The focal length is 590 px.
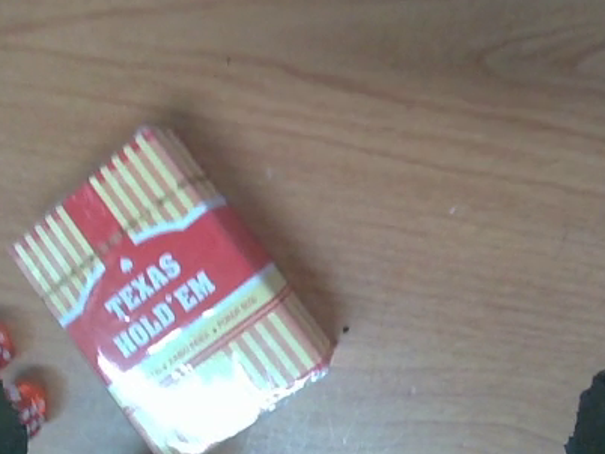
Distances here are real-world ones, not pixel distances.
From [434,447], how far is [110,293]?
0.11m

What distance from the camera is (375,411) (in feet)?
0.64

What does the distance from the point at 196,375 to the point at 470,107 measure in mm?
116

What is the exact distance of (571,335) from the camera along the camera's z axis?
180 millimetres

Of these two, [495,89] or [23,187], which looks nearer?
[495,89]

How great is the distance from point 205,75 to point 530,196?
0.355ft

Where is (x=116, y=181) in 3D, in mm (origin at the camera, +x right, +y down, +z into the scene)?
(-57, -14, 178)

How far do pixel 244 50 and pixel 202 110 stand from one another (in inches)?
0.94

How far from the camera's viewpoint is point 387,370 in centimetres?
19.2

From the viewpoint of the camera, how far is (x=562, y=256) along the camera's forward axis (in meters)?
0.18

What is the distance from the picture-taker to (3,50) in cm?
20.2

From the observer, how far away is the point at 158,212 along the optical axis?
0.581 ft

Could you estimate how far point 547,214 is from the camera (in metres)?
0.18

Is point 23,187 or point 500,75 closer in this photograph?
point 500,75

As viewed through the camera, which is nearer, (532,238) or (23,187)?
(532,238)

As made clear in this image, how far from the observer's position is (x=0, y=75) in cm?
20.4

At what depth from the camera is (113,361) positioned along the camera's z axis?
7.36 inches

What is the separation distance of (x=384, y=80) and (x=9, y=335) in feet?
0.54

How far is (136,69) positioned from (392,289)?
0.365 ft

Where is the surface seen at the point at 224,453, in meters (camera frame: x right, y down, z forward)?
(-0.027, 0.078, 0.207)

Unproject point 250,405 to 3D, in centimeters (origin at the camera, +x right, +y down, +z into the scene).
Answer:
(-1.6, 5.3, 18.0)
